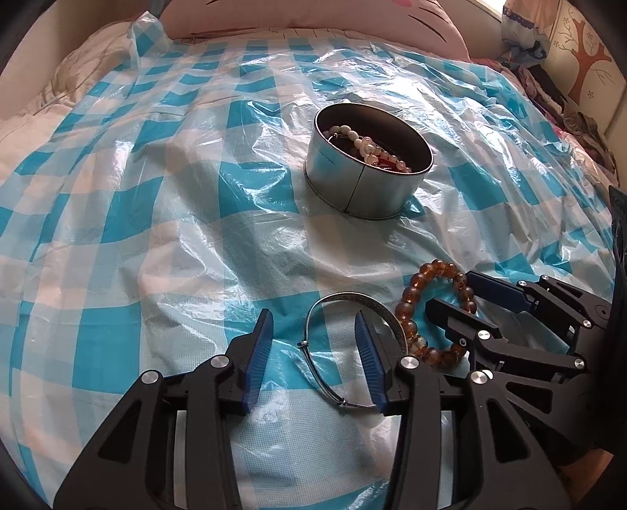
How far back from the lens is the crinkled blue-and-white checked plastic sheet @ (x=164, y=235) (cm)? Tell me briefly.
Roughly 13.8 centimetres from the viewpoint.
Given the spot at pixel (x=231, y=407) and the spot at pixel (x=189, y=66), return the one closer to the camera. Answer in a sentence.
The nearer one is the spot at pixel (x=231, y=407).
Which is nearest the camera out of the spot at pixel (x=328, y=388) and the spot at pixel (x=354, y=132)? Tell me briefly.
the spot at pixel (x=328, y=388)
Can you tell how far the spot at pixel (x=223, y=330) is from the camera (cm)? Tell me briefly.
Approximately 10.9 centimetres.
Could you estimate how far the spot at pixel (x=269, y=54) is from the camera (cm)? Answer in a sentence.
It's roughly 39.8 centimetres from the lens.
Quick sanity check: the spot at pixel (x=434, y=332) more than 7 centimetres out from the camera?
yes
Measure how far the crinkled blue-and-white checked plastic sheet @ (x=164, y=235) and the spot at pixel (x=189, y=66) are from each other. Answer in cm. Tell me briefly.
About 47.7 centimetres.
